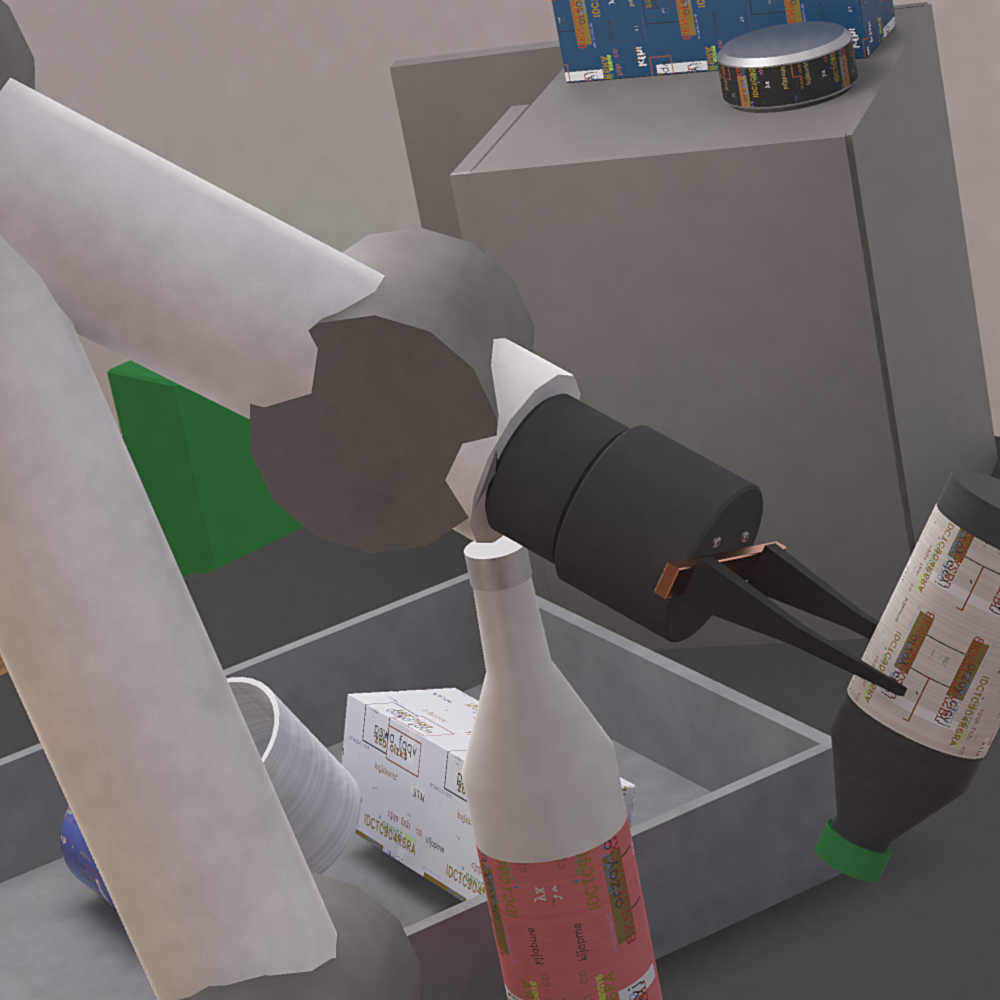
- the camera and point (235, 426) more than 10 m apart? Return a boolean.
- False
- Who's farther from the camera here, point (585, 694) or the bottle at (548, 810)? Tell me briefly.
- Farther: point (585, 694)
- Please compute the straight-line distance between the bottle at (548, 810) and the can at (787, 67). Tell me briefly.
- Close to 0.66 m.
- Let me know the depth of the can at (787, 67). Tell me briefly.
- Roughly 2.25 m from the viewpoint.
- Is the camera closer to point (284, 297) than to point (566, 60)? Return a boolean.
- True
